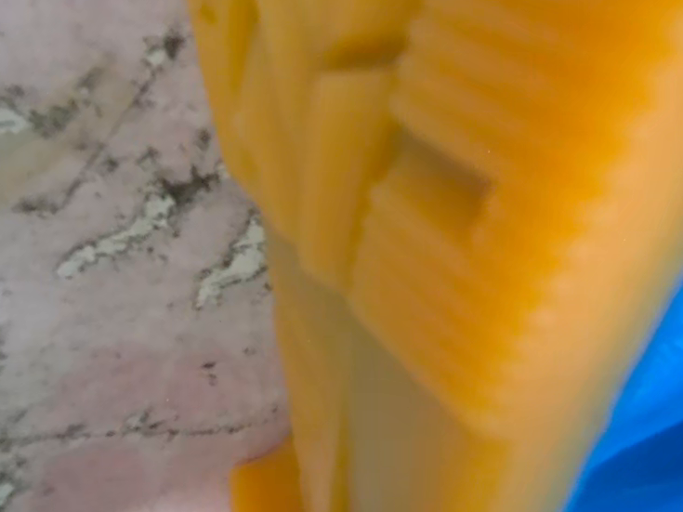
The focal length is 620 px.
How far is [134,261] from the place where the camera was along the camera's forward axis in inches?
3.96

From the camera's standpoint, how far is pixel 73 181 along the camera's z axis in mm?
94

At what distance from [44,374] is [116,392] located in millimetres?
11

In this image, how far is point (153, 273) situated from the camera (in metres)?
0.10

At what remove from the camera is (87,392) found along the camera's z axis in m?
0.10

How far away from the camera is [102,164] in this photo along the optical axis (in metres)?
0.10

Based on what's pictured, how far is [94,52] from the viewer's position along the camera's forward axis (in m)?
0.09

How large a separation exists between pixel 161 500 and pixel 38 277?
0.04 meters

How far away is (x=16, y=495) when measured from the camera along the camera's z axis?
0.10 metres

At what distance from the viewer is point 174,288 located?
10.4cm

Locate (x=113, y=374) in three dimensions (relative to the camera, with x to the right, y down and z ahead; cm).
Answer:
(-3.7, 1.8, 10.5)

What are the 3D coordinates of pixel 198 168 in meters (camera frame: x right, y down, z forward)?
(-0.022, -0.013, 0.100)

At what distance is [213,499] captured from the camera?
120 millimetres

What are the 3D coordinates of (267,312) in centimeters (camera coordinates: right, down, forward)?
(-1.3, 0.9, 11.2)
